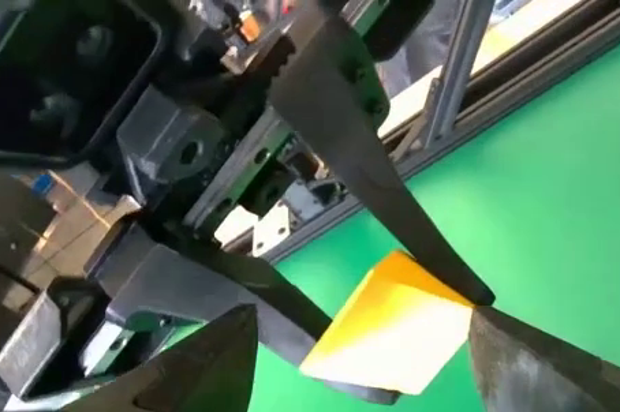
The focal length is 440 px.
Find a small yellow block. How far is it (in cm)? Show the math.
Location: (395, 336)
Edges: (358, 383), (437, 279)
Size in the image = √((437 − 358)² + (383 − 279)²) = 131 px
Real size ≈ 3.4 cm
Depth = focal length × real size ÷ size in the image = 440 × 3.4 ÷ 131 = 11.4 cm
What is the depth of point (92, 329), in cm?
13.6
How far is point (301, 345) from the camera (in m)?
0.119
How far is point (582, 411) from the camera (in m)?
0.066
